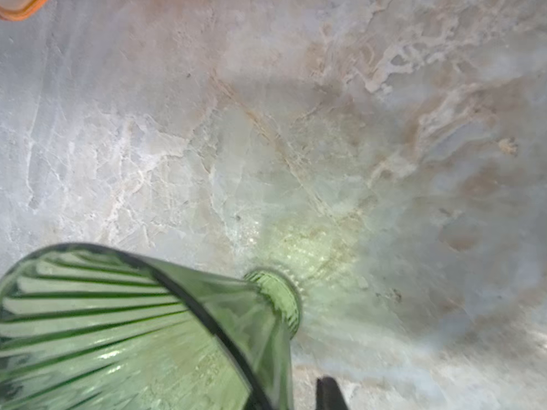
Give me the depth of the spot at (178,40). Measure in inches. Roughly 6.1 in
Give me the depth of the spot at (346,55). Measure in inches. Roughly 4.9 in
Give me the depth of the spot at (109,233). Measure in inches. Roughly 7.6 in
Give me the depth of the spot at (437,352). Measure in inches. Roughly 5.1 in
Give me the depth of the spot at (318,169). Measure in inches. Roughly 5.4 in
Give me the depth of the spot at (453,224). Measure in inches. Roughly 4.7 in
